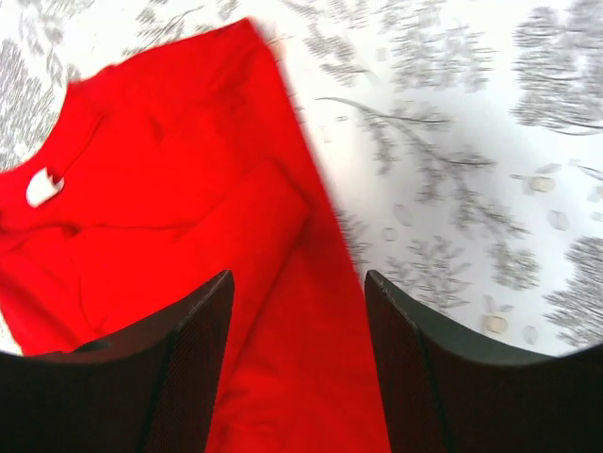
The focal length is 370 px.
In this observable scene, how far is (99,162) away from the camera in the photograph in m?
0.233

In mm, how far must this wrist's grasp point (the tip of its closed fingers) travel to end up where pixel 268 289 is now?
49

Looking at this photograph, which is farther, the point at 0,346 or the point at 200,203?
the point at 0,346

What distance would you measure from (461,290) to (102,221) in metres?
0.214

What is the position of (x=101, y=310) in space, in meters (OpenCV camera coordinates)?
(-0.130, 0.051, 0.238)

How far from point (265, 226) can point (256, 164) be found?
0.104 ft

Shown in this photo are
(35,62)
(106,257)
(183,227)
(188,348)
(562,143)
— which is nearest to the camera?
(188,348)

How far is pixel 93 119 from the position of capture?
0.751ft

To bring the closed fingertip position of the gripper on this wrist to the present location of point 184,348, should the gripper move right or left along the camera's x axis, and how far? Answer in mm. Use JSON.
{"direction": "left", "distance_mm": 27}

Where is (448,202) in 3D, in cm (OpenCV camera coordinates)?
(6.6, -1.3, 16.7)

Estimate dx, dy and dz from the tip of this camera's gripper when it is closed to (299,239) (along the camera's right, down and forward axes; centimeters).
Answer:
(0.0, -1.5, 3.7)

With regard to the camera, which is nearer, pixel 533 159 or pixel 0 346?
pixel 533 159

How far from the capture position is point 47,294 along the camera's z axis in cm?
25.8

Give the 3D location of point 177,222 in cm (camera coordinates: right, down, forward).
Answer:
(-7.1, -0.5, 21.1)

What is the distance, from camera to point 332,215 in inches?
7.08

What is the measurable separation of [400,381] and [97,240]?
0.695 ft

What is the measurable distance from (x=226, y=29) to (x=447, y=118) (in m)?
0.120

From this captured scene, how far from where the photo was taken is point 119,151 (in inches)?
8.78

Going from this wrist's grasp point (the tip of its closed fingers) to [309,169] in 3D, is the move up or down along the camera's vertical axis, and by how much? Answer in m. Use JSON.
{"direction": "up", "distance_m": 0.049}

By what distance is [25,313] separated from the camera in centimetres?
26.5

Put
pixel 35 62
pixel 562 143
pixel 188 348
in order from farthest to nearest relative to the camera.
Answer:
pixel 35 62 → pixel 562 143 → pixel 188 348

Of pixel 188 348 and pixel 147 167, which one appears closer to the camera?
pixel 188 348

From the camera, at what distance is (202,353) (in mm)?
103

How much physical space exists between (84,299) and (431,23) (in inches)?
10.15

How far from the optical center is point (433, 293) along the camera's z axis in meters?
0.174

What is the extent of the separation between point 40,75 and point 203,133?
151 millimetres

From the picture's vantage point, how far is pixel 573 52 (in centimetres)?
14.4
